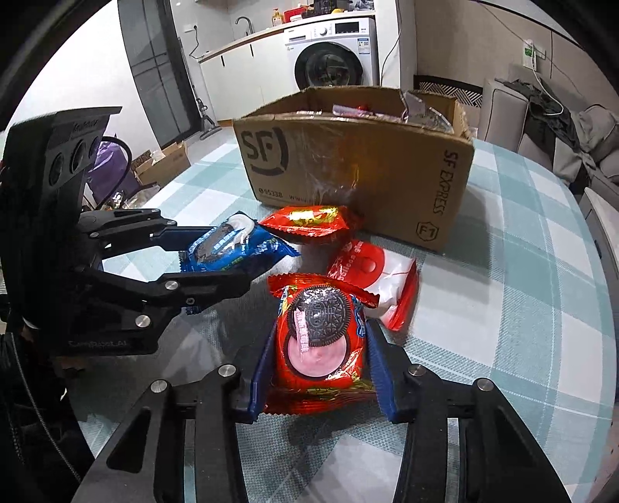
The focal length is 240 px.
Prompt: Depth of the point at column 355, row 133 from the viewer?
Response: 6.2 in.

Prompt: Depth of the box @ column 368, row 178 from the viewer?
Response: 7.3 in.

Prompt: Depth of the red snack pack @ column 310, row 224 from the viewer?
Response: 6.0 in.

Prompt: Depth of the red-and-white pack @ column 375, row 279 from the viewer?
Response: 6.8 in.

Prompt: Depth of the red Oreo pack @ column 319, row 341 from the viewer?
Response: 3.9 in.

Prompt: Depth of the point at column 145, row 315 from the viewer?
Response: 3.2 in.

